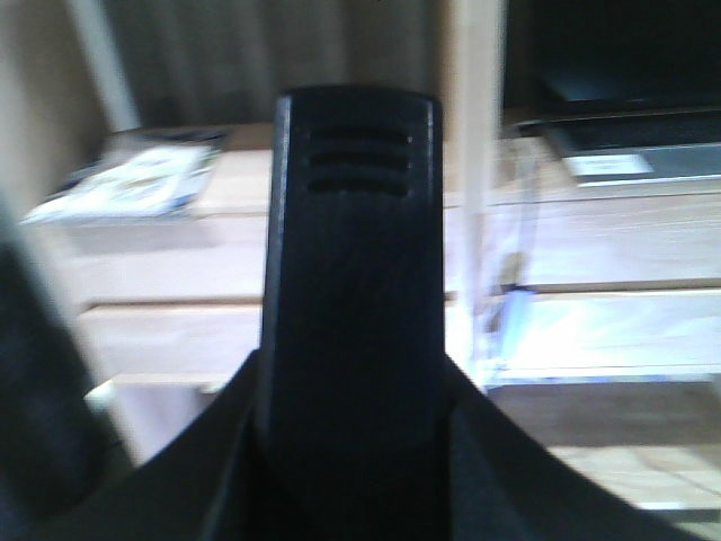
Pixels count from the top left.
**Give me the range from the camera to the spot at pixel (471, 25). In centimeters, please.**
The camera is 58.1 centimeters from the spot at pixel (471, 25).

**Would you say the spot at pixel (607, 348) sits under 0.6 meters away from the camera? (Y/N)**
N.

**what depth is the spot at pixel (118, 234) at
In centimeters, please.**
I'd estimate 70.5 centimeters.

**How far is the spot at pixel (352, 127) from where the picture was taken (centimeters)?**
It's 9.6 centimeters away.

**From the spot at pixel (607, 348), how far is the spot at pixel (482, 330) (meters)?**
That's roughly 0.301 meters.

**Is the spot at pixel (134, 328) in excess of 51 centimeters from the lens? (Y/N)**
Y.

